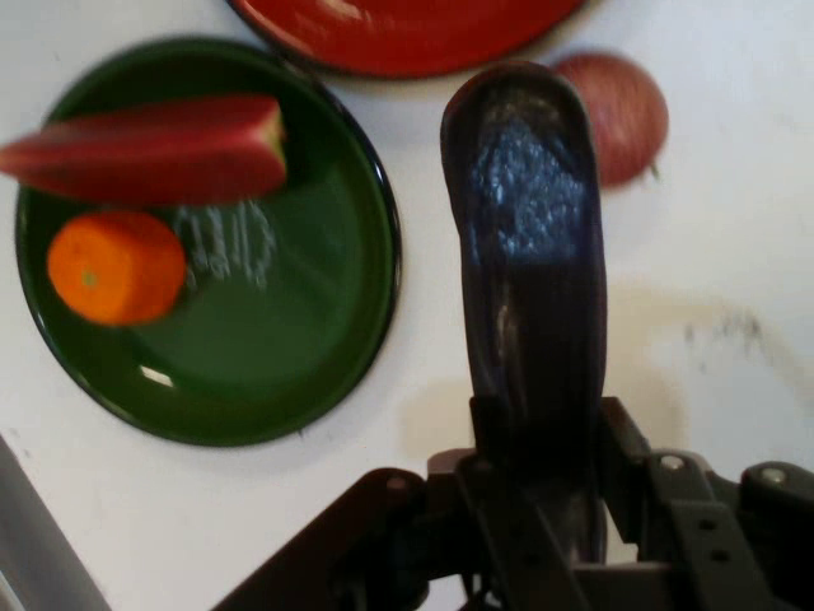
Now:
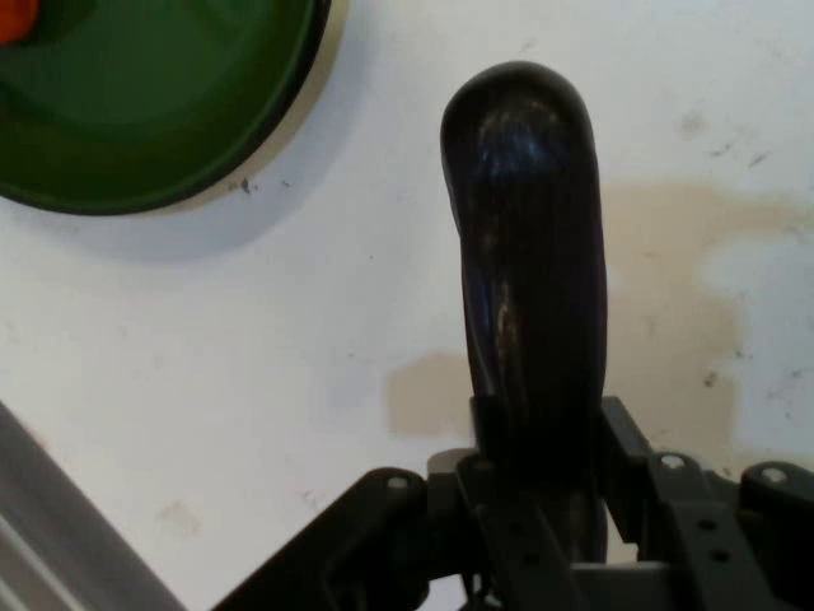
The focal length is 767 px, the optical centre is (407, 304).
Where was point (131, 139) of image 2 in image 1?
[224, 390]
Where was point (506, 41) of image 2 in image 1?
hidden
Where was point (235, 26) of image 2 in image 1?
[313, 329]
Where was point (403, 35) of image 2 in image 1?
[428, 355]
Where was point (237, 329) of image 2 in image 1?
[275, 532]
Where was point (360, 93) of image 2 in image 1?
[393, 385]
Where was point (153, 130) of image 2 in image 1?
[241, 386]
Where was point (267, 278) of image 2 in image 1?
[305, 499]
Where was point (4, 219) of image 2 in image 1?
[113, 425]
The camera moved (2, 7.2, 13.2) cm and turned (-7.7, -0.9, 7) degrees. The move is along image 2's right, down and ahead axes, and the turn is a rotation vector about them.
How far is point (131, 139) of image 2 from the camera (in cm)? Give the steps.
In image 1: (224, 390)
Lens distortion: small
Corrected for the turn = (224, 390) rotated by (7.7, 0.9, -7) degrees = (243, 307)
Disparity in y = 307 - 139 = 168 px
Pixels from centre = 307 - 304 = 3 px
Depth = (focal length * move down - pixels from centre * move ahead) / disparity = (767 * 7.2 - 3 * 13.2) / 168 = (5522.4 - 39.6) / 168 = 5482.8 / 168 = 32.6 cm
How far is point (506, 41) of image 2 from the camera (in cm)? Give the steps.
In image 1: hidden, so can't triangulate
Depth by eye ~ 28.8 cm
